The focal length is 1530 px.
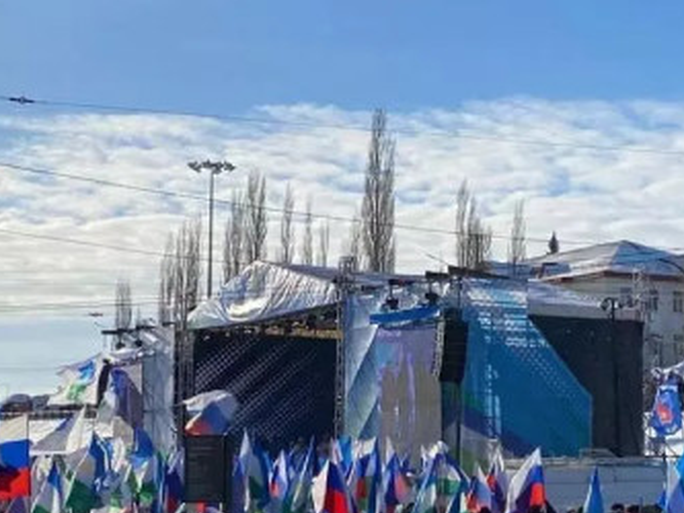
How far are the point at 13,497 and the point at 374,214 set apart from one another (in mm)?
36990

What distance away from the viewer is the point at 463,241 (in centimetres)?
6214

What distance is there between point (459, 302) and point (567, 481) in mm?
4606

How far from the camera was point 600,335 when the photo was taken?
3520 cm

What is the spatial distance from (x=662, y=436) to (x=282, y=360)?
33.1 feet

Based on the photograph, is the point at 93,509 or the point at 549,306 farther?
the point at 549,306

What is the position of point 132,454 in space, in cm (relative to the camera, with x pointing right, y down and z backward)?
(-351, 333, -2582)

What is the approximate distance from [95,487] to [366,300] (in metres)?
14.3

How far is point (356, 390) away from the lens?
35.4m

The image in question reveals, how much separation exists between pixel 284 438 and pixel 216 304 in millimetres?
3912

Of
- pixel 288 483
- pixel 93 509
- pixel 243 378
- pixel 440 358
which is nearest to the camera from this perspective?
pixel 93 509

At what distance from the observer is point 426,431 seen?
33533mm

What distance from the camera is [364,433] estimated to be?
35.2 meters

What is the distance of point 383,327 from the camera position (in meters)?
34.8

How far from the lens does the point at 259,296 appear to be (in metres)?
38.7

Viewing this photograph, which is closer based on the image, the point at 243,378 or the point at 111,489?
the point at 111,489

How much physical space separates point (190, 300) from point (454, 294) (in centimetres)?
3304

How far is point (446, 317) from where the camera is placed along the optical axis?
3278cm

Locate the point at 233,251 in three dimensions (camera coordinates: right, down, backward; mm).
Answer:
(-4548, -211, -64339)

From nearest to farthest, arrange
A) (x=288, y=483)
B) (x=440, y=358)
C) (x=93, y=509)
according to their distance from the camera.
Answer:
(x=93, y=509) → (x=288, y=483) → (x=440, y=358)

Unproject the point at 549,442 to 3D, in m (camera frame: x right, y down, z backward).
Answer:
(4.54, 4.07, -33.34)

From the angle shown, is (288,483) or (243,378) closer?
(288,483)

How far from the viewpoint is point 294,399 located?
40.3 m
